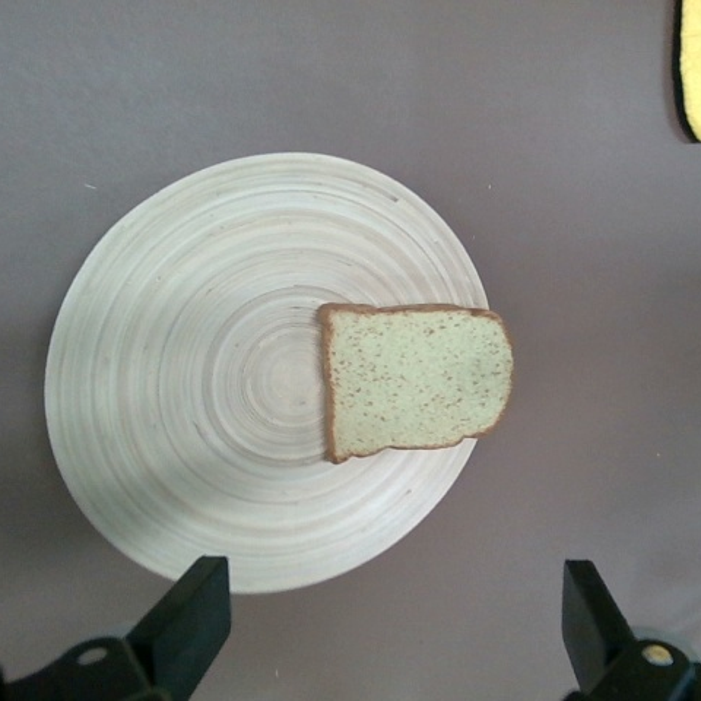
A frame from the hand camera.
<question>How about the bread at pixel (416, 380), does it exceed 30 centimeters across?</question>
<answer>no</answer>
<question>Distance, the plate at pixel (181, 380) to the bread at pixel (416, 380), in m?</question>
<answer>My estimate is 0.159 meters.</answer>
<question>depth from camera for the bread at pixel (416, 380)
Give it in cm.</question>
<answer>I'd estimate 41.7 centimeters.</answer>
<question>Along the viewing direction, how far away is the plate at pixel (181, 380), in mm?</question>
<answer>It's 363 millimeters away.</answer>
